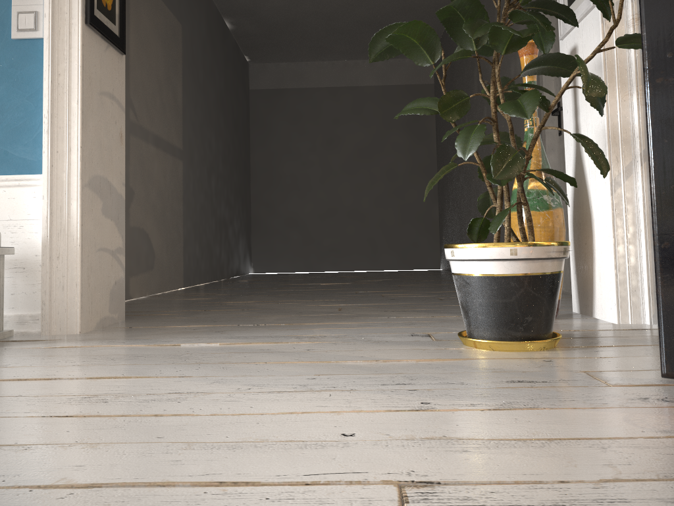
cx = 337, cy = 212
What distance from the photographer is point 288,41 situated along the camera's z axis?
24.6ft

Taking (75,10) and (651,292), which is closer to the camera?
(651,292)

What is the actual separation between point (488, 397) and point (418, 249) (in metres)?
7.07

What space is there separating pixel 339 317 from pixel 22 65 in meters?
1.61

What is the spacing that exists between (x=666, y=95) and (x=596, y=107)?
51 cm

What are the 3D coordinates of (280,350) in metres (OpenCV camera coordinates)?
(-0.16, 0.40, 1.70)

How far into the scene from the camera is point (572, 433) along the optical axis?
0.88 metres

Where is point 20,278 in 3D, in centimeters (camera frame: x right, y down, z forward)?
(-119, 24, 219)

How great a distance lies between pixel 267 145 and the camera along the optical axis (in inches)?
326

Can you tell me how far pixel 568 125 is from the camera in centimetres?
250

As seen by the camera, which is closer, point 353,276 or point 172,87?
point 172,87

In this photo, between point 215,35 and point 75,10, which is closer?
point 75,10

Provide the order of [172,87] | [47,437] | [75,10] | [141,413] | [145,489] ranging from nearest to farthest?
[145,489] → [47,437] → [141,413] → [75,10] → [172,87]

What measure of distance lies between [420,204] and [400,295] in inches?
183

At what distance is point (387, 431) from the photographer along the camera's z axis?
0.91 metres

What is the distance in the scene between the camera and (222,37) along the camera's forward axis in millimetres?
6651

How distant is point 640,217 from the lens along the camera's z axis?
6.86 ft

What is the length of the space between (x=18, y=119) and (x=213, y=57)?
419 centimetres

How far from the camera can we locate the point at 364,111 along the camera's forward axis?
8271 mm

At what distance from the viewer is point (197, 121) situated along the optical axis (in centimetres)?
549

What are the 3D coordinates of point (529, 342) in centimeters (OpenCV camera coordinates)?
(52, 35, 156)

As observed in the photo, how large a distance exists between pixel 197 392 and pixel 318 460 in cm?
50

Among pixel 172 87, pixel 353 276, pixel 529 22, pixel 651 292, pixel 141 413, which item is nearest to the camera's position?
pixel 141 413
